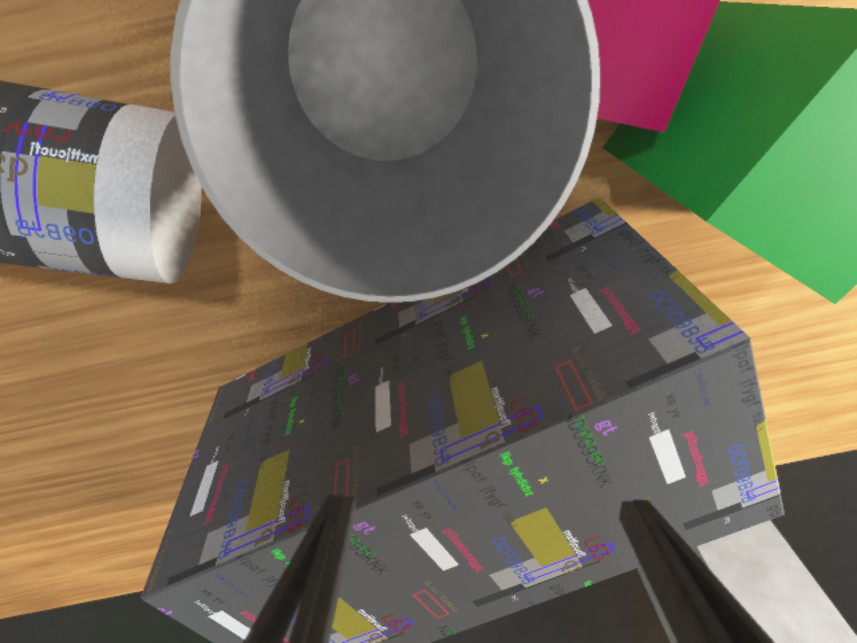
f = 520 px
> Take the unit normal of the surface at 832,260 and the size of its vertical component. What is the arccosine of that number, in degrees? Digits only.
0
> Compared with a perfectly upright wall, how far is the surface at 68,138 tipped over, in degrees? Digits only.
40
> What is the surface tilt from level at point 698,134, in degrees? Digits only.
90
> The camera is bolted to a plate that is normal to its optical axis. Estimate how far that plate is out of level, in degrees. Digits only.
33
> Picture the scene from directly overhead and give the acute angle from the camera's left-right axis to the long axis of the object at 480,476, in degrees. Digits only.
27
